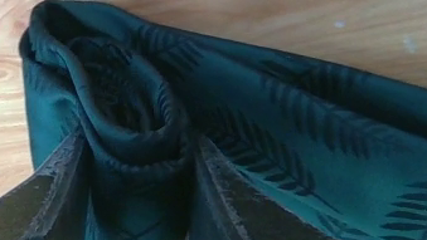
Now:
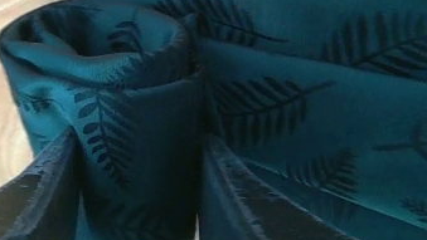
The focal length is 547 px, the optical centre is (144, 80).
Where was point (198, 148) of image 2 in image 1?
moved
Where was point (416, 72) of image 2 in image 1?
out of view
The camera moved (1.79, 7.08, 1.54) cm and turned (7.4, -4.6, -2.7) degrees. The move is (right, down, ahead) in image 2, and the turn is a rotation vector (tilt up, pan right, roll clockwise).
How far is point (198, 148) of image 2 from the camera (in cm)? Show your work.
In image 1: it moved, so can't triangulate
Estimated depth ≈ 13.1 cm
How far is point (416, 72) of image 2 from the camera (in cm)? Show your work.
In image 1: out of view, so can't triangulate
Estimated depth ≈ 10.9 cm
